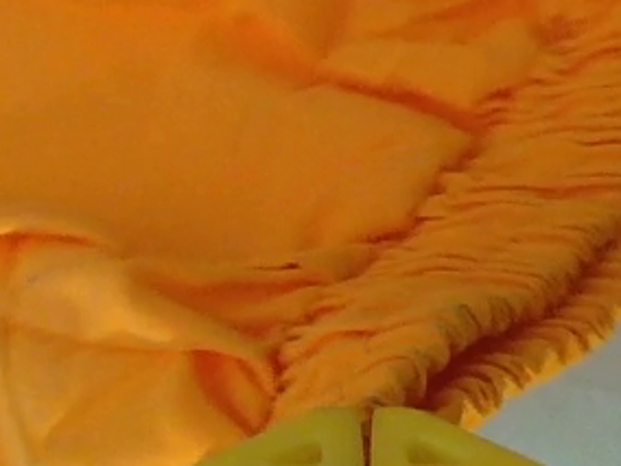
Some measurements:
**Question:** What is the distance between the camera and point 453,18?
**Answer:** ~21.4cm

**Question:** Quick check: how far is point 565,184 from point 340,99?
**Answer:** ~7.5cm

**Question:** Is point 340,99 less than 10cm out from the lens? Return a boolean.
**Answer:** false

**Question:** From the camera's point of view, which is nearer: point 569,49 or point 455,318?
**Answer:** point 455,318

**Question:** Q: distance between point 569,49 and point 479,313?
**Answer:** ~8.3cm

